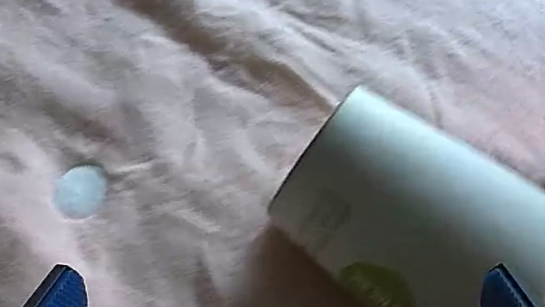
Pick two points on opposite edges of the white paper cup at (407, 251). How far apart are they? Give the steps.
Actual size ≈ 5.6 cm
Edge pixels: (369, 306), (479, 152)
Apparent size = √((479 - 369)² + (306 - 152)²) = 189 px
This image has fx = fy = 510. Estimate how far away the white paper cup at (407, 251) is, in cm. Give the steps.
Depth = focal length · actual size / apparent size = 510 · 5.6 / 189 = 15.1 cm
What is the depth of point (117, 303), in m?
0.147
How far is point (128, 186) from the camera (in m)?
0.171
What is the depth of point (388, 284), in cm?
13.8
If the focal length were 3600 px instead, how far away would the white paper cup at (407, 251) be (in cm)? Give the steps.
Depth = focal length · actual size / apparent size = 3600 · 5.6 / 189 = 106.7 cm
